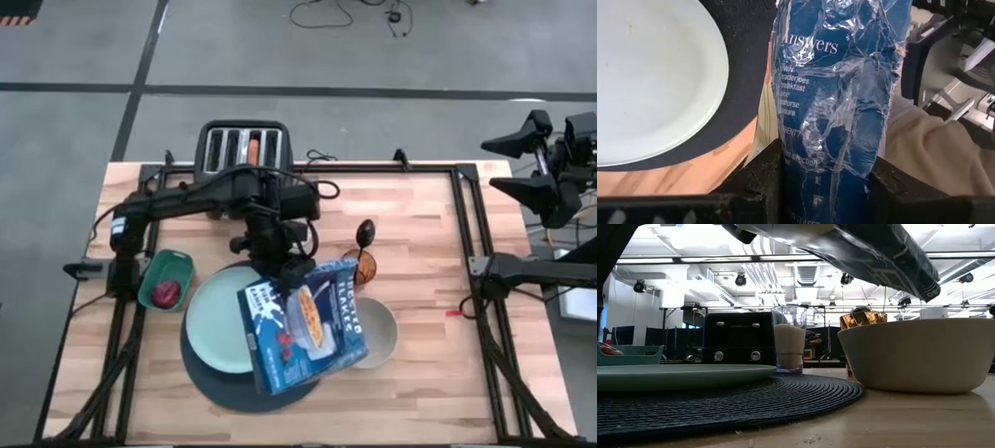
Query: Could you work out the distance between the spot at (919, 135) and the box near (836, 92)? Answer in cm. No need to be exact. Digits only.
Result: 77
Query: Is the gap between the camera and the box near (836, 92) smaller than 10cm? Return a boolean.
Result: True
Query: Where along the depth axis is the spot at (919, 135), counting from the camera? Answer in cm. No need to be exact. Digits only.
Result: 73
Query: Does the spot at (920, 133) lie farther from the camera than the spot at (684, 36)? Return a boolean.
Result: True
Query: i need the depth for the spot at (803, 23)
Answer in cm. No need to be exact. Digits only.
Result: 7
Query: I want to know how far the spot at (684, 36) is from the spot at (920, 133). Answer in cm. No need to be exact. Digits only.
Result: 72
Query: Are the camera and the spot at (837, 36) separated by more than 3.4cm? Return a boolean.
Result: True
